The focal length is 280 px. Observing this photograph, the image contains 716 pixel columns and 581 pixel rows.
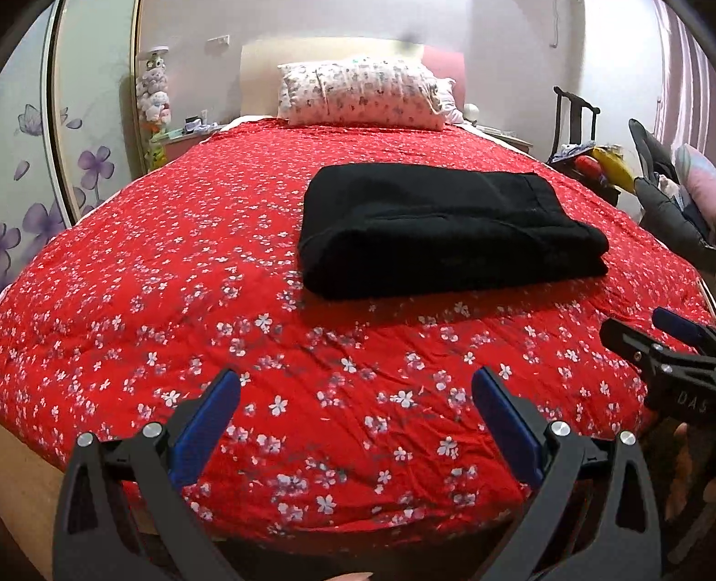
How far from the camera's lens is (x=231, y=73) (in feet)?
4.425

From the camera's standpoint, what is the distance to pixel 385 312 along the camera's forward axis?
178mm

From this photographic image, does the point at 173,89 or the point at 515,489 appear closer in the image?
the point at 515,489

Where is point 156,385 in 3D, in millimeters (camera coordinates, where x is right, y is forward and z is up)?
(-124, 133, -58)

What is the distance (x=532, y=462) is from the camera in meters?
0.057

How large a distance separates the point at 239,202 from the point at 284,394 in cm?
32.8

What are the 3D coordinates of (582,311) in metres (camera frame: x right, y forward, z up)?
(0.202, 0.192, -0.018)

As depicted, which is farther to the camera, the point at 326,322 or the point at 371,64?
the point at 371,64

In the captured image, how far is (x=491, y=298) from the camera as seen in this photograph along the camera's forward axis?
0.632ft

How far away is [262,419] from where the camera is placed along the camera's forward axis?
124 mm

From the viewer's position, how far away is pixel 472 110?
1609 millimetres

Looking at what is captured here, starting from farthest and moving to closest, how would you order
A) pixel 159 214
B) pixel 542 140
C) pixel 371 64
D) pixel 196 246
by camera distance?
pixel 542 140 > pixel 371 64 > pixel 159 214 > pixel 196 246

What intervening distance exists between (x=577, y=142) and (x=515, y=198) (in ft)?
6.549

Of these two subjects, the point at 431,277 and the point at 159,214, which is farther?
the point at 159,214

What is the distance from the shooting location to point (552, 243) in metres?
0.188

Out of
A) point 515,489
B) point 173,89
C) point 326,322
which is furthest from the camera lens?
point 173,89

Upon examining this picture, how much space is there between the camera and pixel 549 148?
5.948ft

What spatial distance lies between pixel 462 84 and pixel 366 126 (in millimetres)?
1098

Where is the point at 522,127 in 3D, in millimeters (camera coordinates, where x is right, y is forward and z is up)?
(1353, 1734, 1345)

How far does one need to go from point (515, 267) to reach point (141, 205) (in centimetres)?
57.1

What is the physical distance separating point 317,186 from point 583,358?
291mm

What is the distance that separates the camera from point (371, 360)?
0.155 m

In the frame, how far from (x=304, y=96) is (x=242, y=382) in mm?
1201
